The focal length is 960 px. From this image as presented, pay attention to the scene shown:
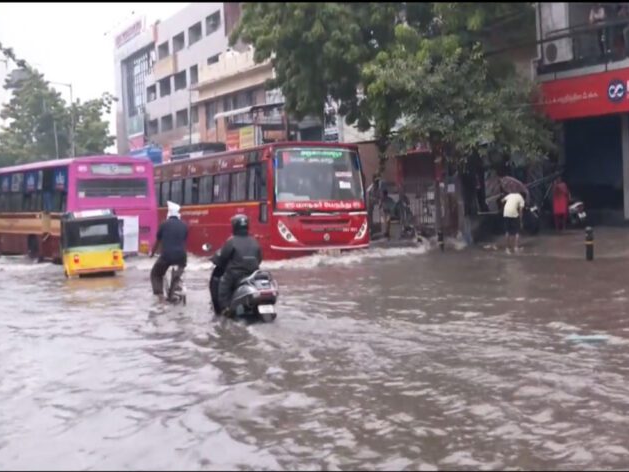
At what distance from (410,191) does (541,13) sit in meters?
20.6

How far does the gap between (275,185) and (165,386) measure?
12106mm

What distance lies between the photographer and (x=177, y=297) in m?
14.4

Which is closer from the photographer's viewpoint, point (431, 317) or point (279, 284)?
point (431, 317)

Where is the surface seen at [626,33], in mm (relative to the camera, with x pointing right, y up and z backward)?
(6173, 4006, -18858)

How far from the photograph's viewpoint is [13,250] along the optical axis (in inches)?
1075

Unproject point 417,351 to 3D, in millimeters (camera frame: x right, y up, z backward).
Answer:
(1053, -1181, -9776)

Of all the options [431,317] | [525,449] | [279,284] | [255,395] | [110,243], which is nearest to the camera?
[525,449]

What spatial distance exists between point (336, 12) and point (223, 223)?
37.7 ft

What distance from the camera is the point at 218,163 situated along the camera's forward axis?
23.1 m

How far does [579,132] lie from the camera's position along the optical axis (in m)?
24.6

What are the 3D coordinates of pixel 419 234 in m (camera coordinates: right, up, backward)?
(2.86, 0.04, -26.00)

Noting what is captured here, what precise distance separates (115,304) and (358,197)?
764cm

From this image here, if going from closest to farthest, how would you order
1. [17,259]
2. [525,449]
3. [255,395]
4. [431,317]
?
[525,449] < [255,395] < [431,317] < [17,259]

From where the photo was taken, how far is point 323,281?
55.7 feet

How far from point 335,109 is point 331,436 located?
1995cm

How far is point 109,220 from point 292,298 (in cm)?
647

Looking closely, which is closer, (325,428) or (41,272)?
(325,428)

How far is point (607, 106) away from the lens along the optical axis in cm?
2129

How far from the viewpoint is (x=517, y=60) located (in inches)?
812

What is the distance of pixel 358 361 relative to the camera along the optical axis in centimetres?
931

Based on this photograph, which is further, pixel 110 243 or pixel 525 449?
pixel 110 243

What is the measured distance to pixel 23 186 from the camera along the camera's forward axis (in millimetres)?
26043
